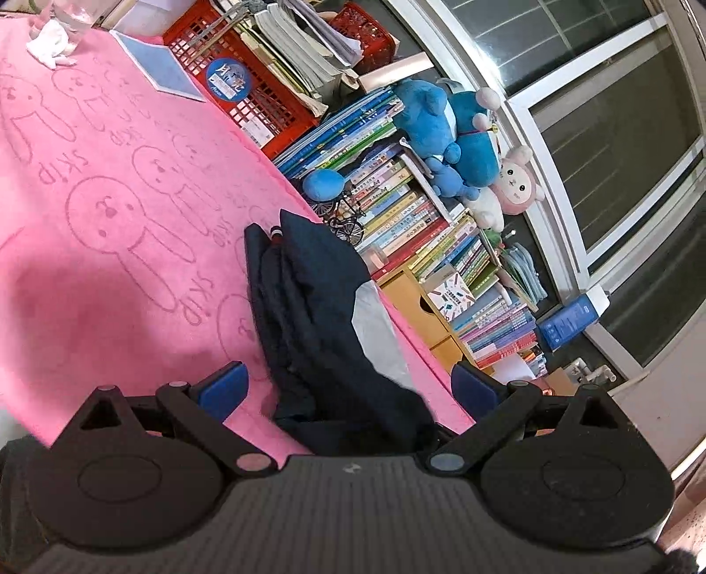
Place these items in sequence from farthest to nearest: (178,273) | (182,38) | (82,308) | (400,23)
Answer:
(400,23), (182,38), (178,273), (82,308)

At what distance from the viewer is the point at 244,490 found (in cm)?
5.0

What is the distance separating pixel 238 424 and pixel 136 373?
65 mm

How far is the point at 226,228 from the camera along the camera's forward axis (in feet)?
0.977

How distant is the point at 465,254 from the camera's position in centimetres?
81.0

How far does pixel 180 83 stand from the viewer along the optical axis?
15.99 inches

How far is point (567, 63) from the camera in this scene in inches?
25.92

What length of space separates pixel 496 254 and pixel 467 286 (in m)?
0.127

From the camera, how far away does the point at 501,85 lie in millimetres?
699

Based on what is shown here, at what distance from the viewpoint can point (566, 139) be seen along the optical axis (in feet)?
2.585

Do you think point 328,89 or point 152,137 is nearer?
point 152,137

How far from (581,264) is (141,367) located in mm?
1215

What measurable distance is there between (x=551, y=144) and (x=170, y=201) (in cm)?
100.1

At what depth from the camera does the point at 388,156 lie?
641mm

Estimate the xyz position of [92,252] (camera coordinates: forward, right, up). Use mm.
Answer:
(137, -140, 18)

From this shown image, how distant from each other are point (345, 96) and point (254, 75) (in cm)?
18.5

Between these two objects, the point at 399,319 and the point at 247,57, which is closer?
the point at 247,57

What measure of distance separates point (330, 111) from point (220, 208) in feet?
1.268

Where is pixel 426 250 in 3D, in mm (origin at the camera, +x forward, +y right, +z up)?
(793, 183, 87)

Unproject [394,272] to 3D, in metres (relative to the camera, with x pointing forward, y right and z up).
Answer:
(0.739, 0.095, 0.030)

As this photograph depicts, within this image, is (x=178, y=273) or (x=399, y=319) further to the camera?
(x=399, y=319)

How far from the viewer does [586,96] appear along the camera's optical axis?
71.0 cm

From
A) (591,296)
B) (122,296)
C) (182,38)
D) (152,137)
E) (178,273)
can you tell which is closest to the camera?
(122,296)
